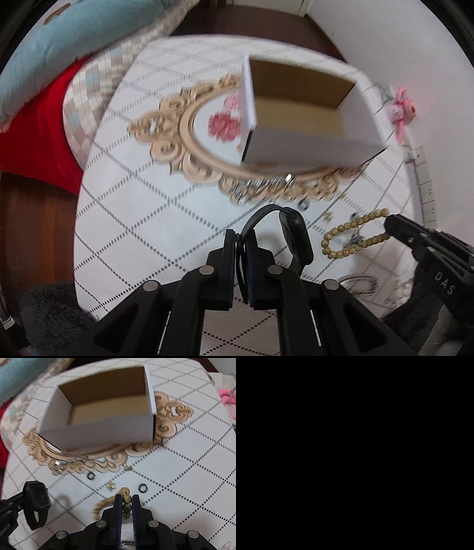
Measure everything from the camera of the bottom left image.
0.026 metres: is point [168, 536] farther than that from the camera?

yes

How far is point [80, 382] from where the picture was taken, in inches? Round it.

9 inches

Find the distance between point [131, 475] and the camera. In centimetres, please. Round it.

19 centimetres

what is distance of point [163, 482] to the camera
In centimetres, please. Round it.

18 centimetres

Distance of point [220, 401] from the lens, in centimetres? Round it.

21 centimetres

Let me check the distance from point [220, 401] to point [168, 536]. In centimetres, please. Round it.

30 centimetres

